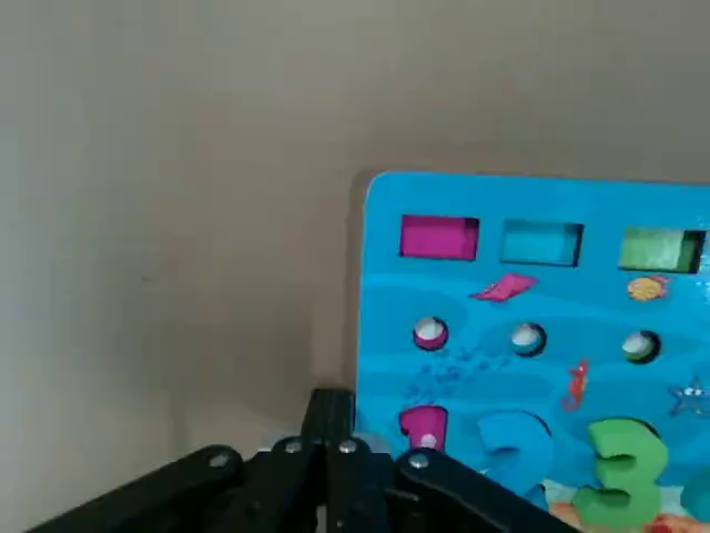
depth of the point at column 468, row 76
13.2 cm
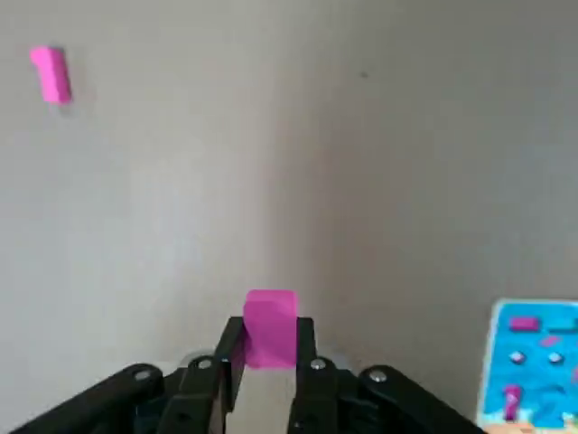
depth of the point at column 137, row 104
26.6 cm
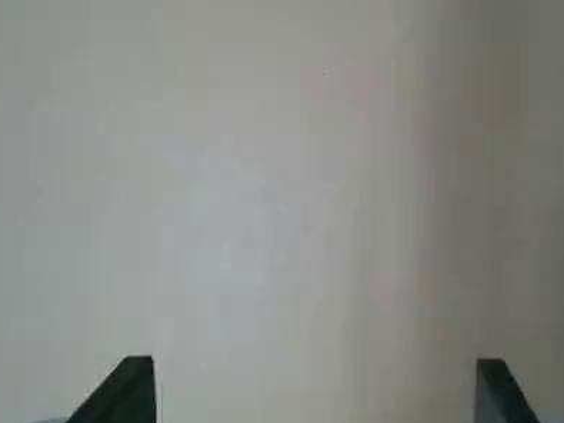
depth of the point at column 510, row 173
61.1 cm
